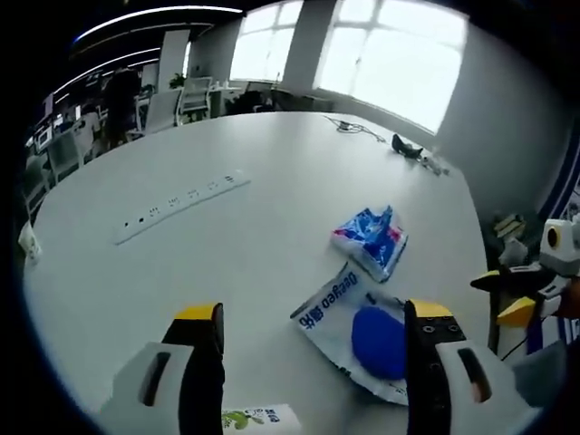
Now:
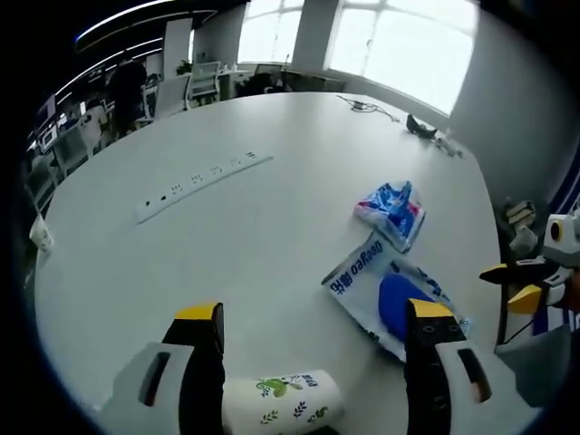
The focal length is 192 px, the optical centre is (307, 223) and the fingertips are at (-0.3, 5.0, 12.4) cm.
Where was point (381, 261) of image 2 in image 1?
[356, 293]
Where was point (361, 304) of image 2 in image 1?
[332, 338]
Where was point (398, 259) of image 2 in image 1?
[374, 290]
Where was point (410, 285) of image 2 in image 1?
[387, 317]
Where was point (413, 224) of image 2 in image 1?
[394, 251]
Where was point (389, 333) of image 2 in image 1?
[362, 368]
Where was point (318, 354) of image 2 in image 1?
[283, 390]
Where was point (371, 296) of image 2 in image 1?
[343, 329]
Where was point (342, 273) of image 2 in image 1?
[312, 307]
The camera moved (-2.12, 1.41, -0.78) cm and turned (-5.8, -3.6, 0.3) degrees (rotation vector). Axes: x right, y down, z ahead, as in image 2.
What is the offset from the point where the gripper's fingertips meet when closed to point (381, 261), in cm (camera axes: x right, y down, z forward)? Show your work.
Match in image 1: (356, 293)
Lens distortion: too large to triangulate
Depth by eye ≈ 23.1 cm
Right of the camera ≈ 9.6 cm
Down from the camera ≈ 4.9 cm
Offset = (right, down, depth) - fingertips = (9.6, 4.9, 23.1) - (-0.3, 5.0, 12.4) = (9.9, -0.1, 10.7) cm
Between the fingers? no
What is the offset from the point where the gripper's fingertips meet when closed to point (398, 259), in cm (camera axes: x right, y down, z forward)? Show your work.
Match in image 1: (374, 290)
Lens distortion: too large to triangulate
Depth by eye ≈ 23.5 cm
Right of the camera ≈ 12.2 cm
Down from the camera ≈ 4.9 cm
Offset = (right, down, depth) - fingertips = (12.2, 4.9, 23.5) - (-0.3, 5.0, 12.4) = (12.5, -0.1, 11.1) cm
Between the fingers? no
